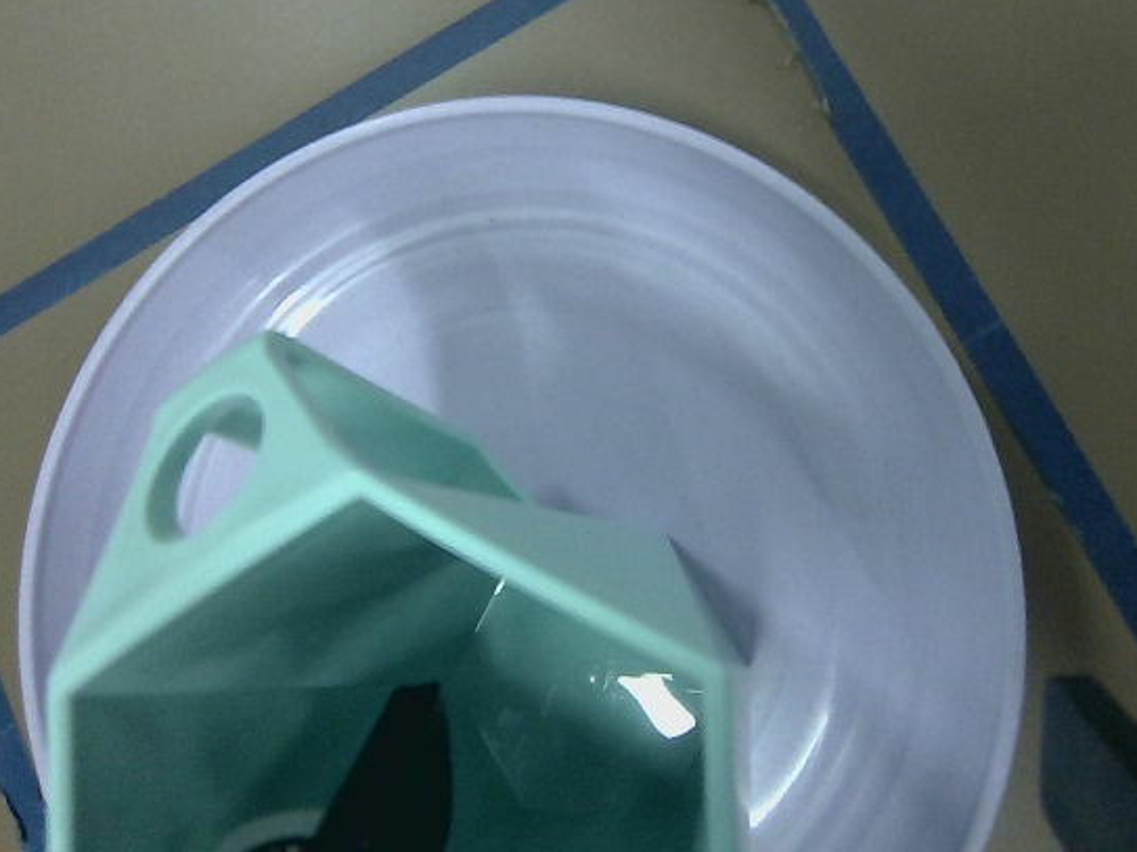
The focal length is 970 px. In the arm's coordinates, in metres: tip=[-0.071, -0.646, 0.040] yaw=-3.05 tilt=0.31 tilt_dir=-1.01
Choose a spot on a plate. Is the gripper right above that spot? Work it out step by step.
Plate: at (660, 333)
Where the gripper would land: (752, 667)
Offset right in the picture: about -0.017 m
Offset up in the picture: about 0.068 m
Picture right, in the arm's axes = (cos(yaw), sin(yaw)) = (cos(-3.05), sin(-3.05)) = (-0.996, -0.091)
Picture up, in the arm's axes = (-sin(yaw), cos(yaw)) = (0.091, -0.996)
Move = offset right * picture right + offset up * picture up = -0.017 * (-0.996, -0.091) + 0.068 * (0.091, -0.996) = (0.023, -0.066) m
Target = tip + move = (-0.071, -0.646) + (0.023, -0.066) = (-0.048, -0.712) m
Distance to move = sqrt(0.023^2 + (-0.066)^2) = 0.070 m
Lined up (within 0.02 m)? 0.070 >= 0.02, so no
